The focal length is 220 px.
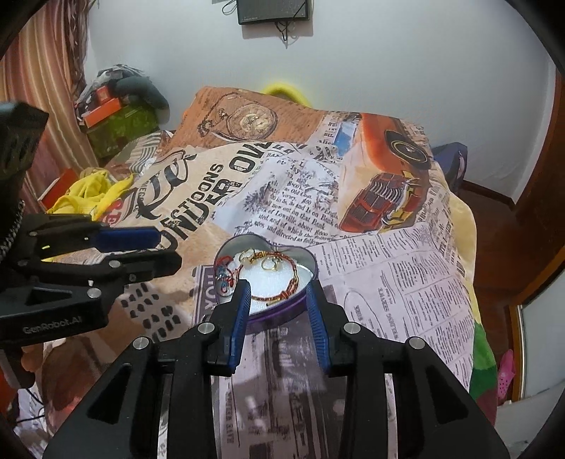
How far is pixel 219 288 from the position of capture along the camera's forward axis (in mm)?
191

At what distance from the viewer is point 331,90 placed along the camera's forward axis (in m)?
1.06

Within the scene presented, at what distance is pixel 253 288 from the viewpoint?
19.6 cm

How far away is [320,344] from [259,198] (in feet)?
0.75

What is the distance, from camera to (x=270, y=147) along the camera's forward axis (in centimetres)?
34.0

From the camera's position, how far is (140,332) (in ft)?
0.52

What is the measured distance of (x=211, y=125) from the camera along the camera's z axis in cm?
50.5

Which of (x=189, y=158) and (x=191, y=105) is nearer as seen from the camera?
(x=189, y=158)

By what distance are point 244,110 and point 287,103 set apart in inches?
9.85

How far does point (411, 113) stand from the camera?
994 millimetres

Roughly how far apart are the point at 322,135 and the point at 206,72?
112.2 cm

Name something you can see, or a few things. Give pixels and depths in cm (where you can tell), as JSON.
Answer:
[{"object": "plain white wall", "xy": [388, 53]}, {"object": "blanket", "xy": [218, 183], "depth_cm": 31.5}, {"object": "small dark box", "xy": [273, 10]}, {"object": "bed", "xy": [405, 254], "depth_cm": 22.0}, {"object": "heart-shaped tin", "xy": [311, 266], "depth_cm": 19.7}, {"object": "cluttered green box", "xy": [120, 123], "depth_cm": 108.0}]

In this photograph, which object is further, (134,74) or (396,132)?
(134,74)

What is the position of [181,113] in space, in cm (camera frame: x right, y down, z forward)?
(-71.2, -91.3, 136.3)

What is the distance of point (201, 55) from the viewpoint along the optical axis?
1006 mm

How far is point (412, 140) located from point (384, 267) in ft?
1.60

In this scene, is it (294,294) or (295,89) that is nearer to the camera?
(294,294)

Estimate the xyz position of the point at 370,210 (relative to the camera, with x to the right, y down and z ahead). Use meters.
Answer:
(0.131, -0.032, 0.282)
